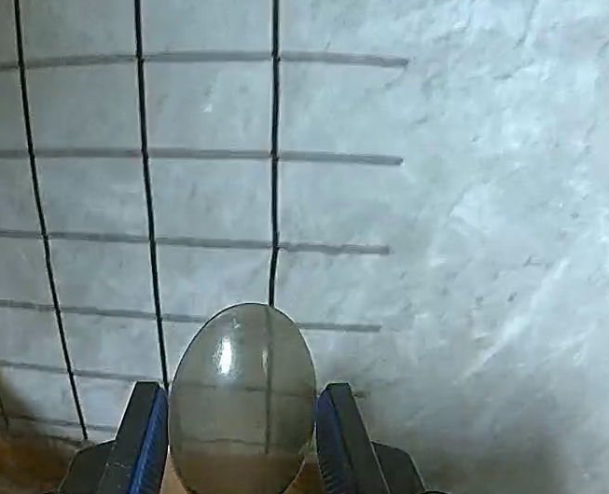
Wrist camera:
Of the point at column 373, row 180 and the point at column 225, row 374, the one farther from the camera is the point at column 373, row 180.
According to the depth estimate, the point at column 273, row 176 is 7 in from the camera.
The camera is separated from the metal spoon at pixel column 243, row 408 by 4 in.
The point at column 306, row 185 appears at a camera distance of 7 in.
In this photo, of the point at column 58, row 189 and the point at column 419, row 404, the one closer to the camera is the point at column 58, row 189.
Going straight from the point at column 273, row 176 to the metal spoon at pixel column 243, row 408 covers 3 in.
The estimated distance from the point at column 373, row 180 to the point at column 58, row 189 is 4 in.
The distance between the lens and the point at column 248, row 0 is 6 in.
